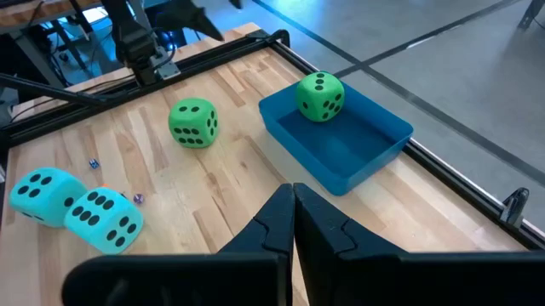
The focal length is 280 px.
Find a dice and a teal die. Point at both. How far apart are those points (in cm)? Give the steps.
Dice: at (193, 127), depth ≈ 55.2 cm
Teal die: at (105, 219), depth ≈ 41.1 cm
Gap in the image plane ≈ 17.8 cm
Depth gap = 55.2 - 41.1 = 14.1 cm
Total distance = √(gap in the image plane² + depth gap²) = √(17.8² + 14.1²) = 22.7 cm
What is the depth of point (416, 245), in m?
0.424
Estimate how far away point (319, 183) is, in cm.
51.2
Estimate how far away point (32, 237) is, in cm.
49.2
